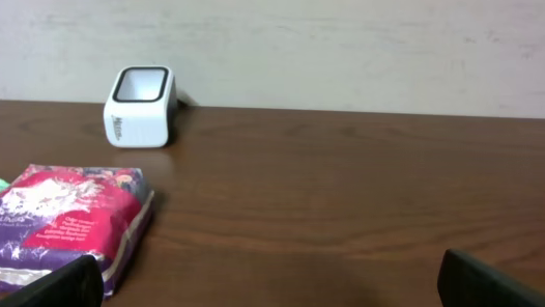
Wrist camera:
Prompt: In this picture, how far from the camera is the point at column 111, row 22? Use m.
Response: It's about 0.549 metres away.

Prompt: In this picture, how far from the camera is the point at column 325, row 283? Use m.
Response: It's about 0.284 metres away.

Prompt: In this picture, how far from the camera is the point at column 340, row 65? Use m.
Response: It's about 0.566 metres away.

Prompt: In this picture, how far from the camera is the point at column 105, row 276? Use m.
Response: It's about 0.246 metres away.

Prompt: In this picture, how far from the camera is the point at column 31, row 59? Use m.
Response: It's about 0.587 metres away.

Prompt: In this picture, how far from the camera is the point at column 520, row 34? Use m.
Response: It's about 0.530 metres away.

